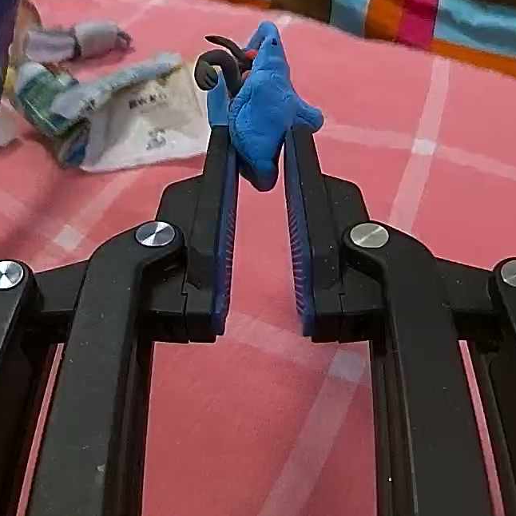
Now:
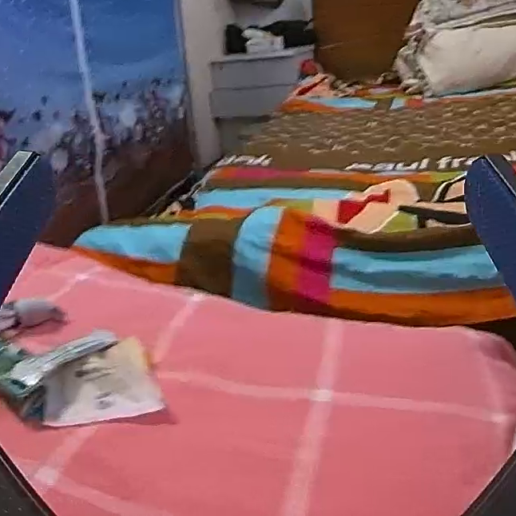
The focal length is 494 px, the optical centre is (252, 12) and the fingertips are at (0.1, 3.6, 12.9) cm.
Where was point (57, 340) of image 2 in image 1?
[117, 68]
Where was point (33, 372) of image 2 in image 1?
[76, 102]
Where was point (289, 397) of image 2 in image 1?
[385, 144]
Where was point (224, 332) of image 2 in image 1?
[315, 58]
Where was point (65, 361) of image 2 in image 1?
[119, 88]
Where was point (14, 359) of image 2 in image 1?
[59, 89]
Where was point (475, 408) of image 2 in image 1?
out of view
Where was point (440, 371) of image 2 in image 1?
out of view
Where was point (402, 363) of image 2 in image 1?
out of view
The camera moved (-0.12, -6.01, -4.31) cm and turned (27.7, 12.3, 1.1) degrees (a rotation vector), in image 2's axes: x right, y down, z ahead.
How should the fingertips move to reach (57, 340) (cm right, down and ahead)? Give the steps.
Match in image 1: (117, 68)
Lens distortion: too large to triangulate
Depth ≈ 25.7 cm
Right of the camera ≈ -13.0 cm
Down from the camera ≈ 21.9 cm
From the fingertips = (right, down, depth) - fingertips = (-13.0, 21.9, 25.7) - (0.1, 3.6, 12.9) = (-13.1, 18.3, 12.8) cm
Would the fingertips close on that exact spot? no
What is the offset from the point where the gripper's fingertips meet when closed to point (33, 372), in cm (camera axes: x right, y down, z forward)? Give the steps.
Match in image 1: (76, 102)
Lens distortion: too large to triangulate
Depth ≈ 18.9 cm
Right of the camera ≈ -11.5 cm
Down from the camera ≈ 19.0 cm
From the fingertips = (right, down, depth) - fingertips = (-11.5, 19.0, 18.9) - (0.1, 3.6, 12.9) = (-11.6, 15.4, 6.0) cm
Would the fingertips close on that exact spot? no
